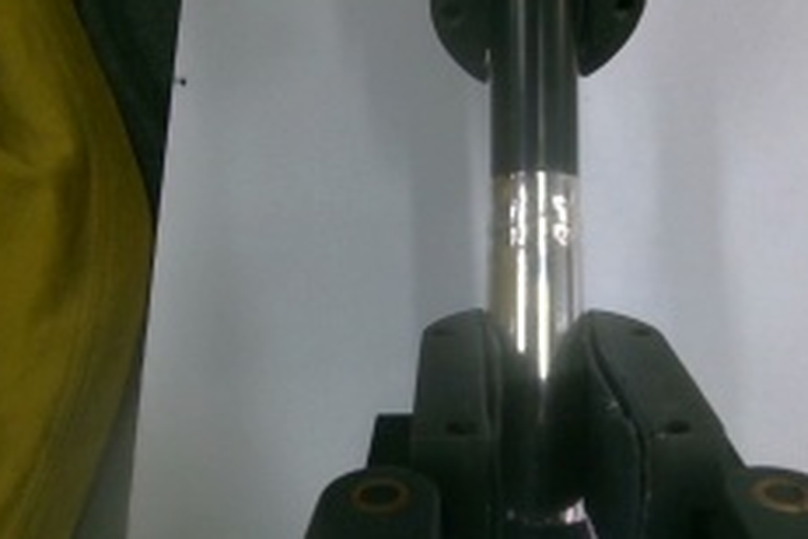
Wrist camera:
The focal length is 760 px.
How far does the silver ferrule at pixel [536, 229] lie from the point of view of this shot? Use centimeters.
8 cm

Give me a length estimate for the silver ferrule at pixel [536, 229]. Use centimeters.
2 cm

